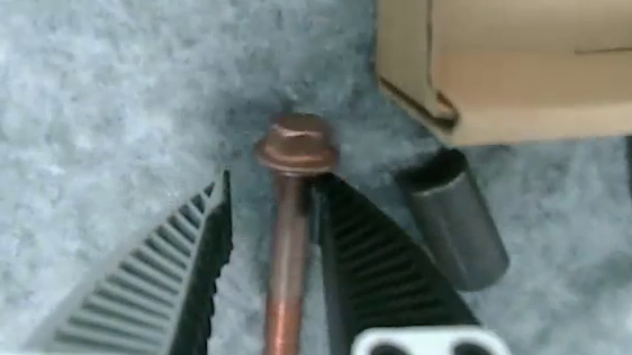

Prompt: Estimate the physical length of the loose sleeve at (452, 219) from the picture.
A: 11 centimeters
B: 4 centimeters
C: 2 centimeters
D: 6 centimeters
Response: B

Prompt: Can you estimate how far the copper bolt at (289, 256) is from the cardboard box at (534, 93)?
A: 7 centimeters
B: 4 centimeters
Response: A

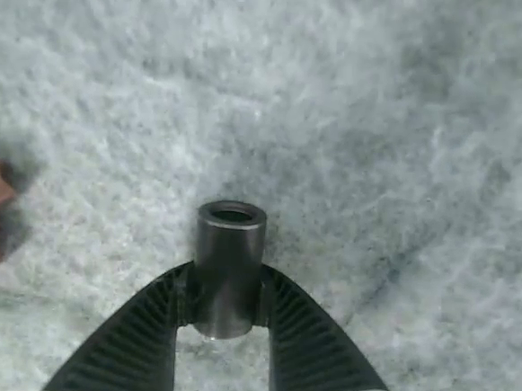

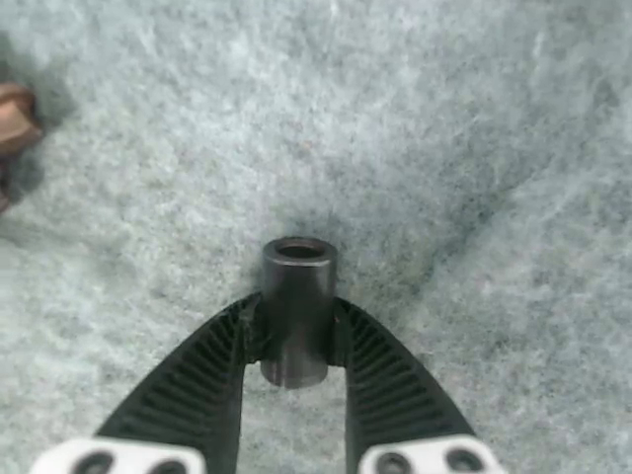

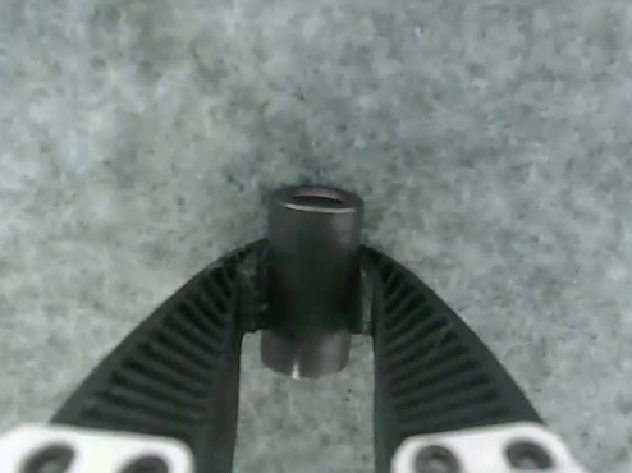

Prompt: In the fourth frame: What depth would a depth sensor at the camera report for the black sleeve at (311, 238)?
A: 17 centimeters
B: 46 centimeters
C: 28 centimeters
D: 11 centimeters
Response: D

